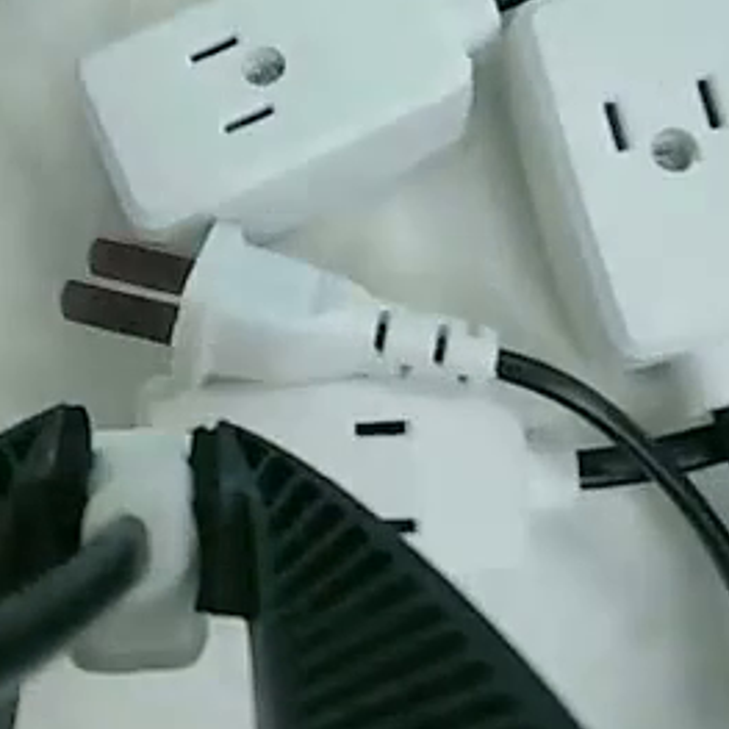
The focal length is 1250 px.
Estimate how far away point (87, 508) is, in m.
0.122
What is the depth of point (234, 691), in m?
0.172
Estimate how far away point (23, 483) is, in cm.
11.5
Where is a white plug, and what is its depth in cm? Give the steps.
Position in the image: (270, 106)
Edge pixels: (109, 174), (494, 9)
Span in the image = √((494 - 109)² + (174 - 9)²) = 419 px
Physical span ≈ 5.8 cm
Depth = focal length × physical span / span in the image = 1250 × 5.8 / 419 = 17.3 cm
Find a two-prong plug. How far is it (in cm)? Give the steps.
Position in the image: (245, 314)
Edge pixels: (279, 256), (279, 383)
Span in the image = 383 - 256 = 127 px
Physical span ≈ 1.6 cm
Depth = focal length × physical span / span in the image = 1250 × 1.6 / 127 = 15.7 cm
